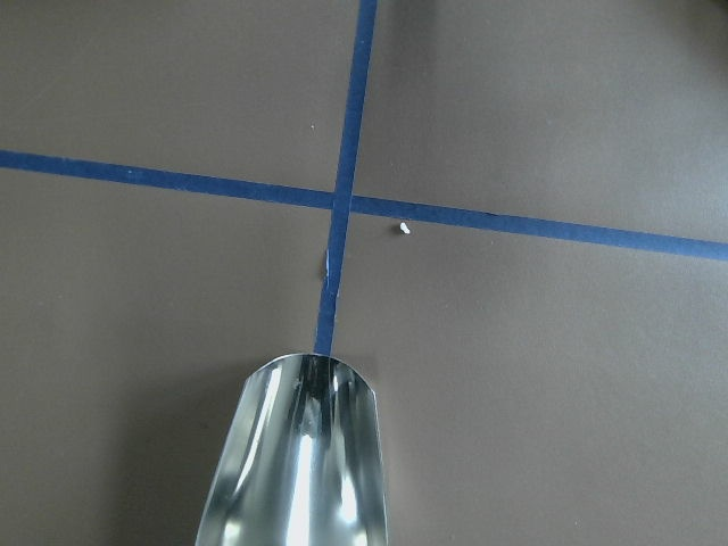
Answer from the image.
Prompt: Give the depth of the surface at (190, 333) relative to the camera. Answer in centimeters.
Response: 30.5cm

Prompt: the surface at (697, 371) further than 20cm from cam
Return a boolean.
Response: True

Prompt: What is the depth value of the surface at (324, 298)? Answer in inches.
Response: 12.1in

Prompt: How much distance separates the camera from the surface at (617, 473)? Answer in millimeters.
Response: 312mm

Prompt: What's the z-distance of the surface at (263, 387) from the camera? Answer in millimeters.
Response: 292mm

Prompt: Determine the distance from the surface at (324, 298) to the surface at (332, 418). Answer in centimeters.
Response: 6.8cm

